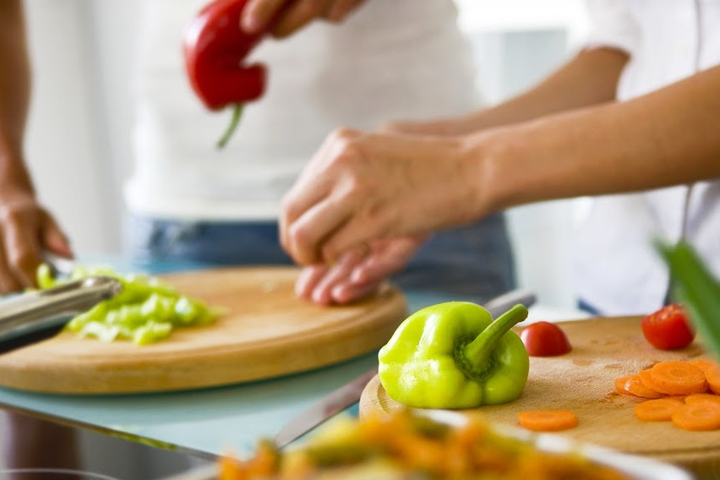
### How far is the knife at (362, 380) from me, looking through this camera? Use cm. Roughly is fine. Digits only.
101

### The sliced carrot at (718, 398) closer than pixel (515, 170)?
yes

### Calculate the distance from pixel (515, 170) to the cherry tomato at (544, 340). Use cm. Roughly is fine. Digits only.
12

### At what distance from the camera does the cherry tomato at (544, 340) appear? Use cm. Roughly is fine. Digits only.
103

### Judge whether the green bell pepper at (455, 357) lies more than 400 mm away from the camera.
yes

